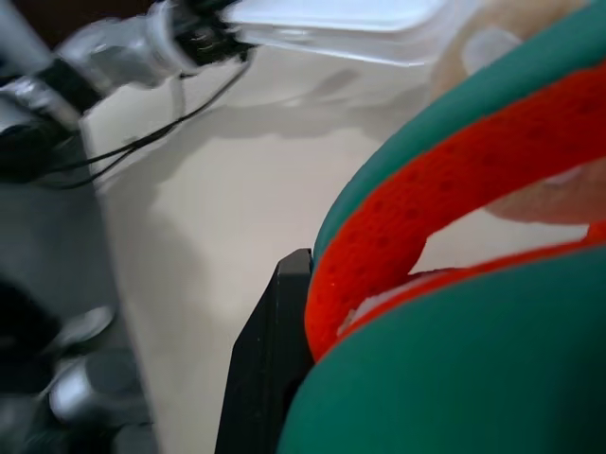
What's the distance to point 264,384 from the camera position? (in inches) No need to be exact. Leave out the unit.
2
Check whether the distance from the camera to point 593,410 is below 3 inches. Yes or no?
Yes
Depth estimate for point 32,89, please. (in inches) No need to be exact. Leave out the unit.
13
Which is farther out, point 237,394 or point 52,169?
point 52,169
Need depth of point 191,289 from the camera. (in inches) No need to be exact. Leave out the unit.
13
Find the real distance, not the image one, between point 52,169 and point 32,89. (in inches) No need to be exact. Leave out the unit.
3
